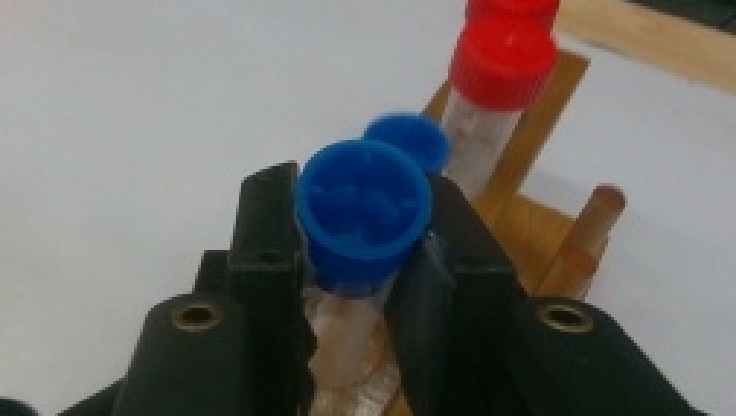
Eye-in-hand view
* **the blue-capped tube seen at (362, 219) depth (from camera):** 9.4 centimetres
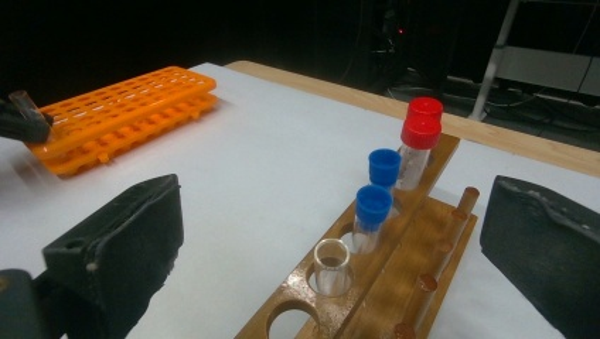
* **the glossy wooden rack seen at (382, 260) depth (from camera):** 15.9 centimetres
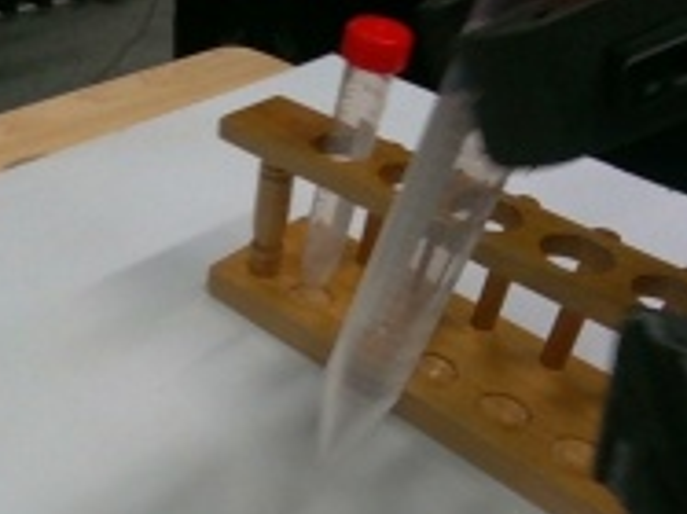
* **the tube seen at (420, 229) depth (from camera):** 14.6 centimetres
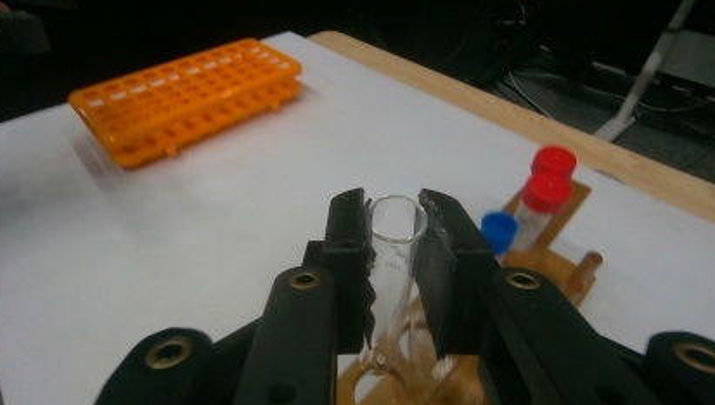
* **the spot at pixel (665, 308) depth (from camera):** 28.0 centimetres
